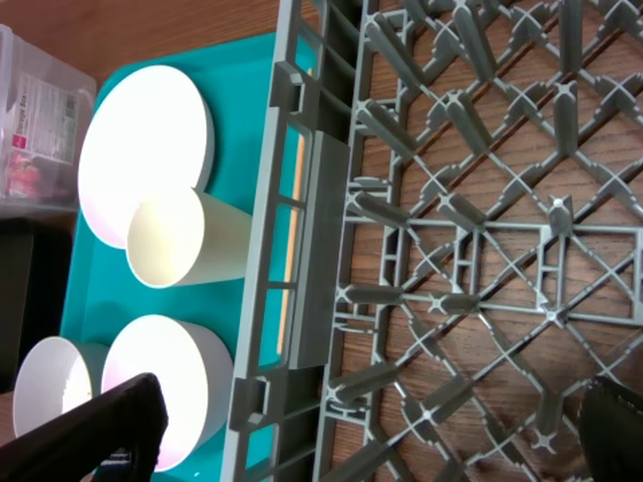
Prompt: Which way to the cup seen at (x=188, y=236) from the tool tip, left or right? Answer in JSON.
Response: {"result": "left"}

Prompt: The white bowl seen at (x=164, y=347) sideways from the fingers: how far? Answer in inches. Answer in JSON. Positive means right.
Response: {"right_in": -6.6}

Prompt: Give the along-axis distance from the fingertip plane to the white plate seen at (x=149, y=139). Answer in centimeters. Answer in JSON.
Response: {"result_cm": 37.9}

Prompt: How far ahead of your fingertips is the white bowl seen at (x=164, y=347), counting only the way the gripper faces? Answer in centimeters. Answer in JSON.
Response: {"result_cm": 20.9}

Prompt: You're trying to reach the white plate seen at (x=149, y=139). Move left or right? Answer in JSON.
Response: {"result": "left"}

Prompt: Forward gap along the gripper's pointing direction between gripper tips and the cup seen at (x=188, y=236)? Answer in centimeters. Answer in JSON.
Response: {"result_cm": 19.9}

